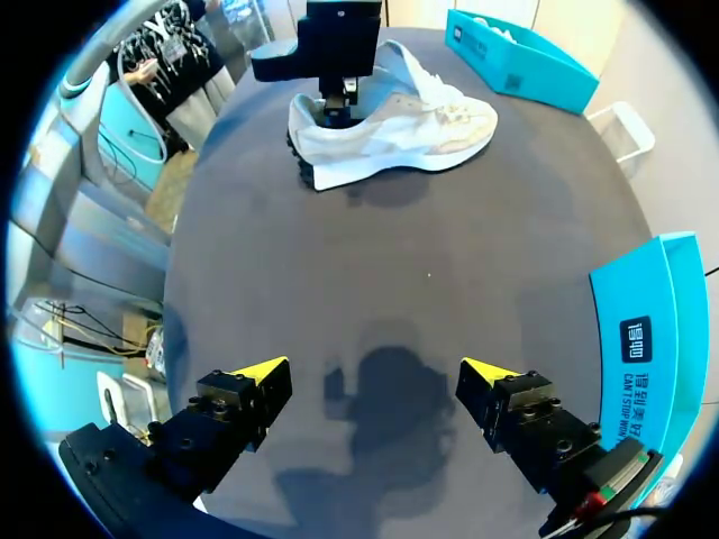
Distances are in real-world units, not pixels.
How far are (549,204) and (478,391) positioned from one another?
1.028 ft

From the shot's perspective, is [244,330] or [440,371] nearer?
[440,371]

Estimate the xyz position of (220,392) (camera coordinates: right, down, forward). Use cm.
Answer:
(-5.3, 4.0, 6.1)

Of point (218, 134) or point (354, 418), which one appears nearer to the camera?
point (354, 418)

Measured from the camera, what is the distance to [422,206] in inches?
10.79

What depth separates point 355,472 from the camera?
19.7cm

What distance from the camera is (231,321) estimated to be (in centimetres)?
25.2

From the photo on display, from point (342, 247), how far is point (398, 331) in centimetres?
11.2

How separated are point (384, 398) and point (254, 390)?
0.18m

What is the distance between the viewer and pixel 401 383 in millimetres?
223

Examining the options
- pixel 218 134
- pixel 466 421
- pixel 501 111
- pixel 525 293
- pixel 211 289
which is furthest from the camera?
pixel 218 134

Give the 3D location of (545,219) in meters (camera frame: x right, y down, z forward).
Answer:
(0.236, -0.079, 0.261)

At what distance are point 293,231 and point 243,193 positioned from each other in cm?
12.5

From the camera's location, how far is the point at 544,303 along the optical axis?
0.23 m

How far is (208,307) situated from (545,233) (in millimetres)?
464

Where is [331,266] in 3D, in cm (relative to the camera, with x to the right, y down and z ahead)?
(-4.9, -1.1, 26.1)

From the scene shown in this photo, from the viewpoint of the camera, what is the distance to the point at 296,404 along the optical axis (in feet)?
0.73

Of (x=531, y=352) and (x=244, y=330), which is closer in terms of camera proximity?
(x=531, y=352)

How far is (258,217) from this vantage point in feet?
0.94

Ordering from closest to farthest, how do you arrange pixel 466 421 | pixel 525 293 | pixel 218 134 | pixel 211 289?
pixel 466 421
pixel 525 293
pixel 211 289
pixel 218 134

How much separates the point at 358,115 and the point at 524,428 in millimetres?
333

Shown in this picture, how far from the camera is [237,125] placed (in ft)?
1.19

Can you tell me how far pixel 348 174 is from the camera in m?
0.28
